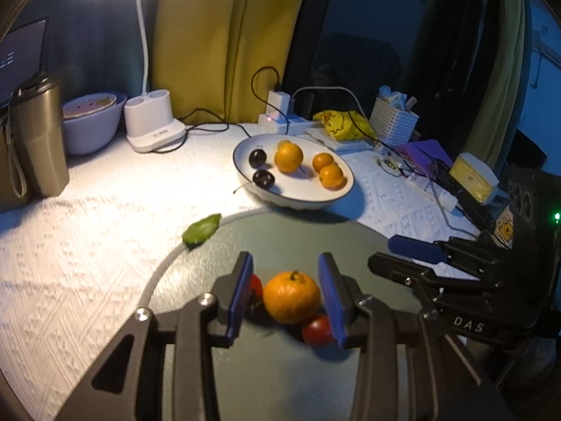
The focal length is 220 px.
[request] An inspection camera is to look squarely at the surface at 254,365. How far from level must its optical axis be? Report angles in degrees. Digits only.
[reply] 90
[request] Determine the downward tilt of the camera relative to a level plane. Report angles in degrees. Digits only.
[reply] 41
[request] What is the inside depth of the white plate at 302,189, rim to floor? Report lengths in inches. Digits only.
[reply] 0.9
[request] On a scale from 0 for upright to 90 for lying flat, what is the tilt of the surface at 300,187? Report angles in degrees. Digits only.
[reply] 87
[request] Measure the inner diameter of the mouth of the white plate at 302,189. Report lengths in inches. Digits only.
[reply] 6.8
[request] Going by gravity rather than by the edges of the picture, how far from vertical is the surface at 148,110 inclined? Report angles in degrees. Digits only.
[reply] 3
